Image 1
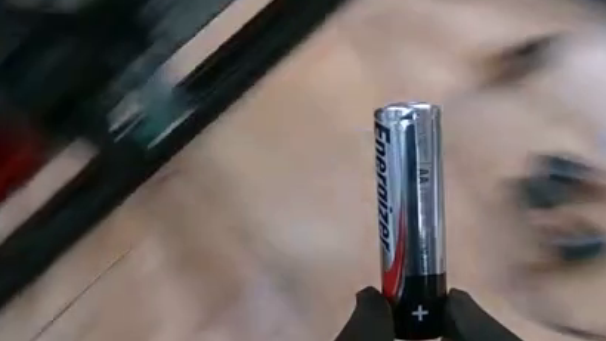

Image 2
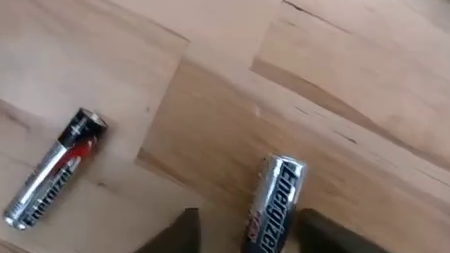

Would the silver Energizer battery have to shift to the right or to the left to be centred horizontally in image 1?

left

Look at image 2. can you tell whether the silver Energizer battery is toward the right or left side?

left

